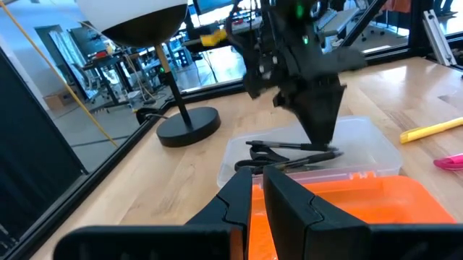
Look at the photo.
After turning this image a quarter turn counterclockwise, is the black scissors at [264, 157] below or above the yellow pen at [418, 133]? Answer in JSON. Answer: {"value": "below"}
Sideways bump of the pink highlighter at [451, 162] with the gripper: leading edge is right or left, camera view? Answer in JSON. Answer: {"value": "right"}
If the image's left-right axis were kept as is, which side of the pink highlighter at [451, 162] would the black scissors at [264, 157] be on: left or right? Answer in JSON. Answer: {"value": "left"}
